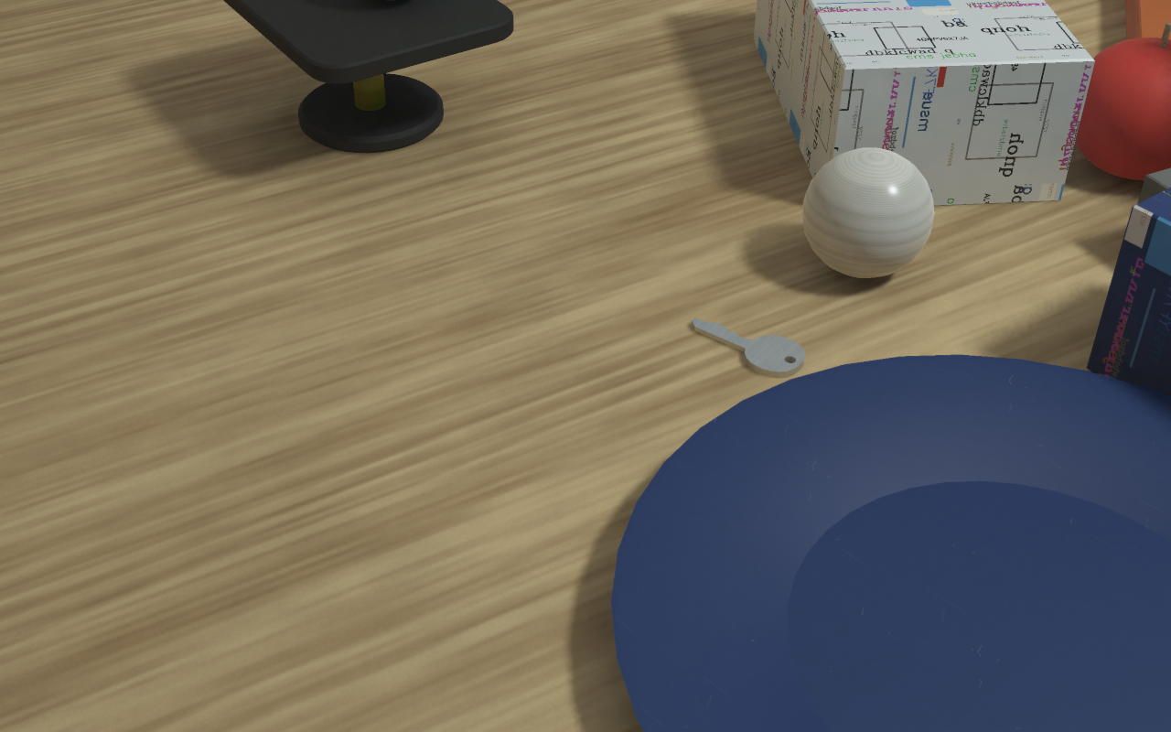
Query: what is distance of the ball at <868, 212> to the camera
(in inches)
Result: 20.4 inches
Query: How much is the distance from the point at <1150, 613> to the ball at <868, 212> (inches)?
Result: 6.9 inches
Query: depth of the key at <759, 349>
(in inches)
Result: 20.1 inches
Query: What depth does the camera see the box at <933, 89> at (inches)?
Result: 22.0 inches
